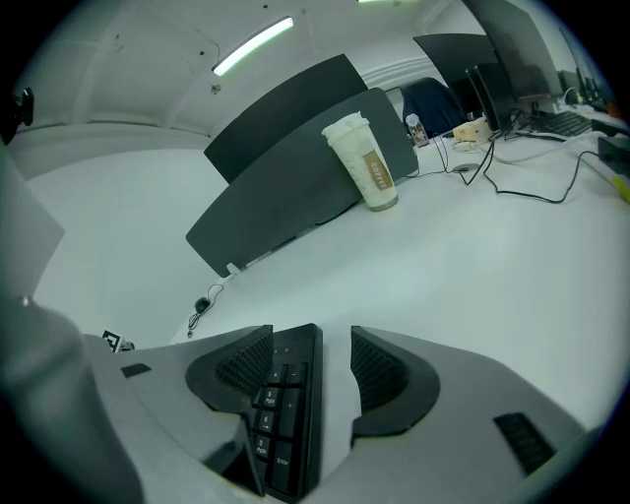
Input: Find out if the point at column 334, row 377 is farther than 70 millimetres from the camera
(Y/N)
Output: Y
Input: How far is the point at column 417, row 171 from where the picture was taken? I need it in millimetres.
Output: 342 millimetres
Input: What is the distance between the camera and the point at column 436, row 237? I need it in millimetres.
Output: 150 millimetres
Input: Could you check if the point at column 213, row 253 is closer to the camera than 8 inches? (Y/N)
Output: N
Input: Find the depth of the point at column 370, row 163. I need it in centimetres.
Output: 22.8 centimetres
